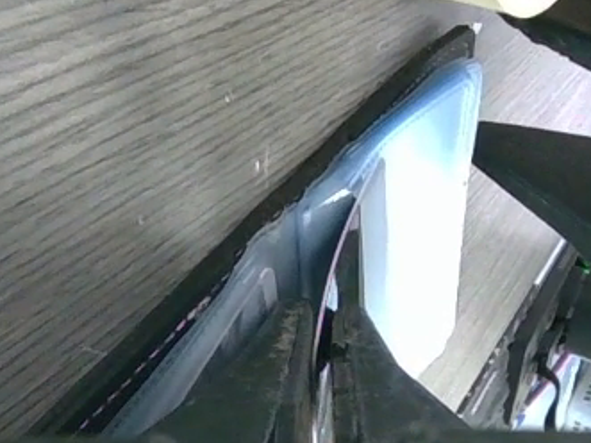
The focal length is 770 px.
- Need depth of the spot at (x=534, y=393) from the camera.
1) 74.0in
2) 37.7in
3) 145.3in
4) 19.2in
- 4
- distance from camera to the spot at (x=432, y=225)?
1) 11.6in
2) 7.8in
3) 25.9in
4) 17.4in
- 2
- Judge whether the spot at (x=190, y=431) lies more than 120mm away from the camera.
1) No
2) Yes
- 1
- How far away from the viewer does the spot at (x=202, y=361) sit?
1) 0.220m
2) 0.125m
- 2
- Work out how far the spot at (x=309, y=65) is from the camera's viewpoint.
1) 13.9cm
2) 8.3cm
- 1
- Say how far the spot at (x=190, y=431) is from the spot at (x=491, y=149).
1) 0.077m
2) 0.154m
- 2
